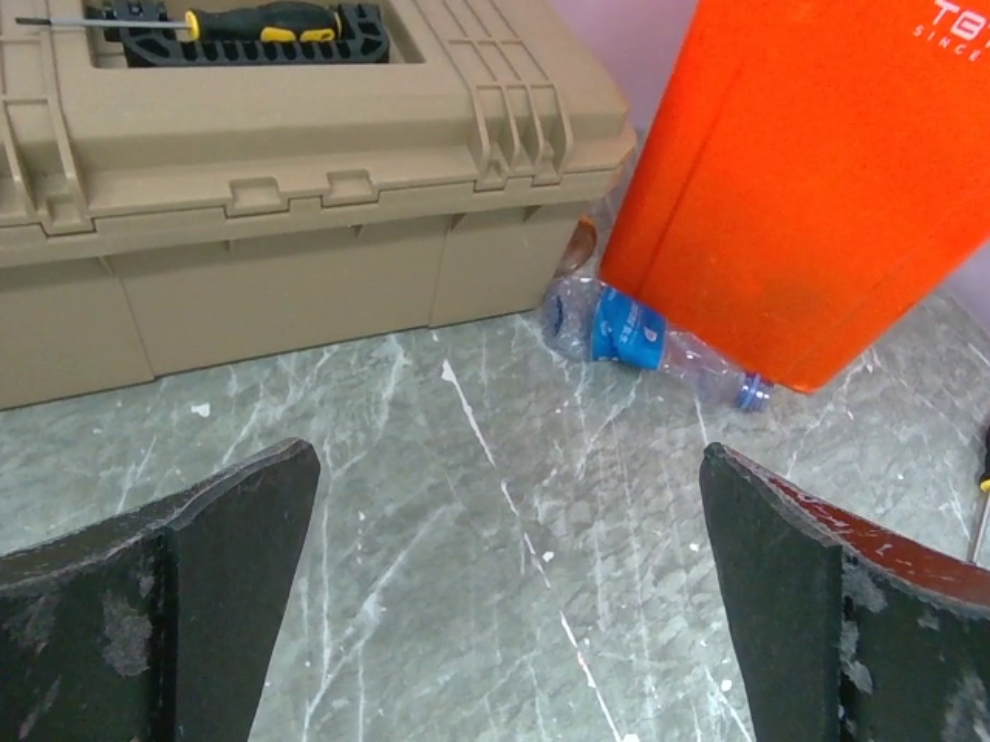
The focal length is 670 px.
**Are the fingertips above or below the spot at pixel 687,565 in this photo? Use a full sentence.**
In the photo, the fingertips are above the spot at pixel 687,565.

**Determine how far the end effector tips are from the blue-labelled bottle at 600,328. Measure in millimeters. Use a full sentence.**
The blue-labelled bottle at 600,328 is located 400 mm from the end effector's fingertips.

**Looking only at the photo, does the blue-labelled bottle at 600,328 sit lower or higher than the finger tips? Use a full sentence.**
The blue-labelled bottle at 600,328 is higher in the photo.

